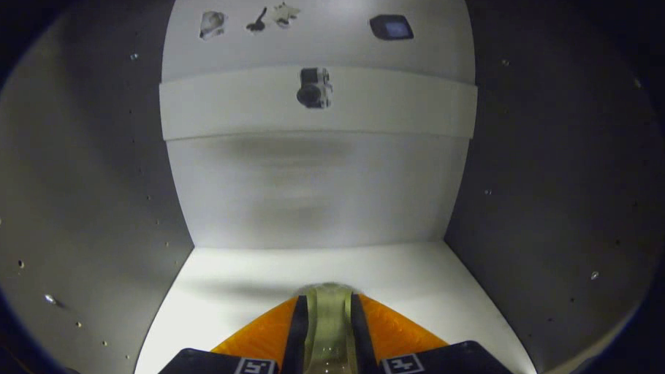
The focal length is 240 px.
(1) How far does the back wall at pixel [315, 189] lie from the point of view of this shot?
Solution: Roughly 10.0 inches from the viewpoint.
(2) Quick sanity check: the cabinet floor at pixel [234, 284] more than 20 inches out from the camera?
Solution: No
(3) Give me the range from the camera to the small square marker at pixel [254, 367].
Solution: I'd say 2.2 inches.
